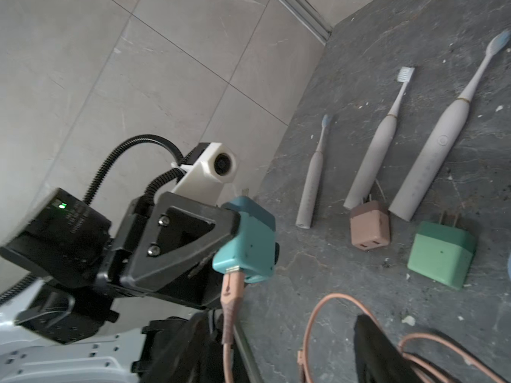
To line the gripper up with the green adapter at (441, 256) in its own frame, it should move 13 cm to the right and 6 cm down.
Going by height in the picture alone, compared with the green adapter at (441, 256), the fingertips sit lower.
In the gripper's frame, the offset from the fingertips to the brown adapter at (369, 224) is 10 cm to the right, 8 cm down and 18 cm forward.
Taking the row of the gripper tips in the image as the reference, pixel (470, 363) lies below it.
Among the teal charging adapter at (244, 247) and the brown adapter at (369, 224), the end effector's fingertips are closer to the teal charging adapter.
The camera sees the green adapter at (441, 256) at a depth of 21 cm.
